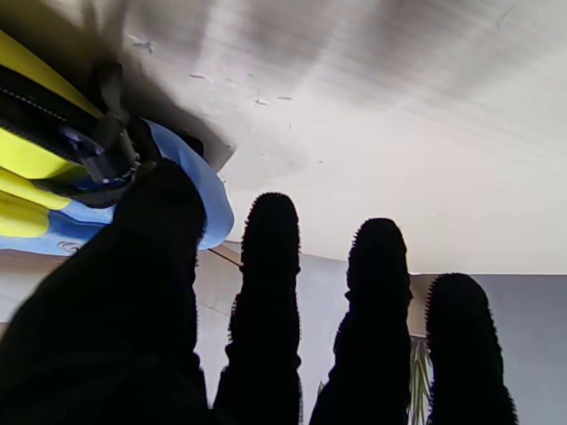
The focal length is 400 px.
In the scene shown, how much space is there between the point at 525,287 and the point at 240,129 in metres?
0.77

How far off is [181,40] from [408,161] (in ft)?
0.42

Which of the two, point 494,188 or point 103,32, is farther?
point 494,188

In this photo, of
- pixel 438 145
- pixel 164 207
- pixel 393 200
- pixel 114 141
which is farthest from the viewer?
pixel 393 200

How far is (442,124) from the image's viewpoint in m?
0.16

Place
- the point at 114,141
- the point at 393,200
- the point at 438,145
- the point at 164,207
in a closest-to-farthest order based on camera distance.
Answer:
the point at 164,207, the point at 114,141, the point at 438,145, the point at 393,200

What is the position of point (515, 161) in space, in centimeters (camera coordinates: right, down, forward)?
(10.9, -2.4, 18.9)

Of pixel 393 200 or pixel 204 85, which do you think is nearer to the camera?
pixel 204 85

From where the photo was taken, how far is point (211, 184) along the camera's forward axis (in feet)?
0.61

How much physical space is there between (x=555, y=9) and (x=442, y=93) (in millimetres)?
45

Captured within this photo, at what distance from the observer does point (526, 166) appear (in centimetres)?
19.3

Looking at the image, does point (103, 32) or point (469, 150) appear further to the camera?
point (469, 150)

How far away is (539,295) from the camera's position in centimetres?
74.4

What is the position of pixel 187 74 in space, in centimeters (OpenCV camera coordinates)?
(-3.6, -5.2, 14.6)

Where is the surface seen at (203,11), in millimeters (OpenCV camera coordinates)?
(-23, -57, 110)

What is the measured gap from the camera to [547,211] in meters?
0.26

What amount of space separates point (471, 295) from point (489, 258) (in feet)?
1.35

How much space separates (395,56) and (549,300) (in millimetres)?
780

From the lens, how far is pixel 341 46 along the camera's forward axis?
11.9cm

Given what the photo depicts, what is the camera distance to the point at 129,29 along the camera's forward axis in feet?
0.40

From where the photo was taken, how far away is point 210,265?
69.3 cm

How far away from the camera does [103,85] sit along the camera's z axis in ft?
0.45

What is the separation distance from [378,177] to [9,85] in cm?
18.7
